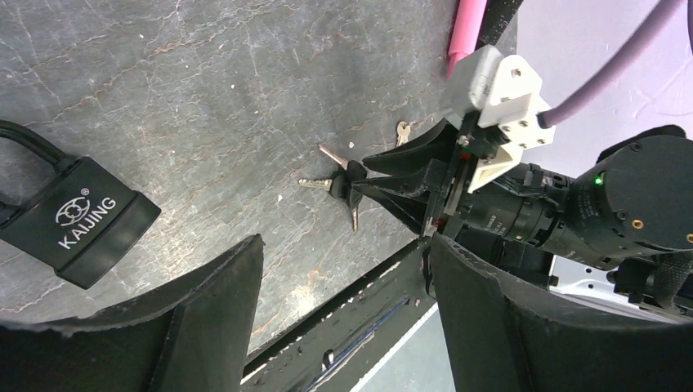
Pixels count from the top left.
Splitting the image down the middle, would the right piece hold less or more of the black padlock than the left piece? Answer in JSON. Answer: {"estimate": "less"}
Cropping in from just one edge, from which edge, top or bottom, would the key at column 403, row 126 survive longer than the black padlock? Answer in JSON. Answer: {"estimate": "bottom"}
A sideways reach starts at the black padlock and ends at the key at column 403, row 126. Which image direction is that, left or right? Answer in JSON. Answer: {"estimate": "right"}
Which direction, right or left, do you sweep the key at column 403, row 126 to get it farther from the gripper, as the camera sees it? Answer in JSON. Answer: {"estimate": "right"}
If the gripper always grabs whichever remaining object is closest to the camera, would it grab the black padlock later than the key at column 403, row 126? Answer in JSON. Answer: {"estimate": "no"}
